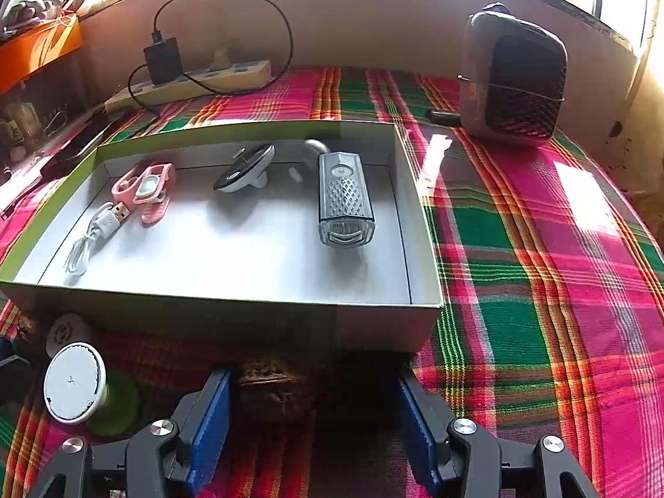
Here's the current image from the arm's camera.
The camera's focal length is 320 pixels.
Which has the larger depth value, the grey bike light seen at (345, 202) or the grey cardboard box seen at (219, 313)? The grey bike light is further.
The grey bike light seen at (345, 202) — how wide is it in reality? 2.6 cm or so.
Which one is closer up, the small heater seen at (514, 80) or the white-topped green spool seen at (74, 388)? It's the white-topped green spool.
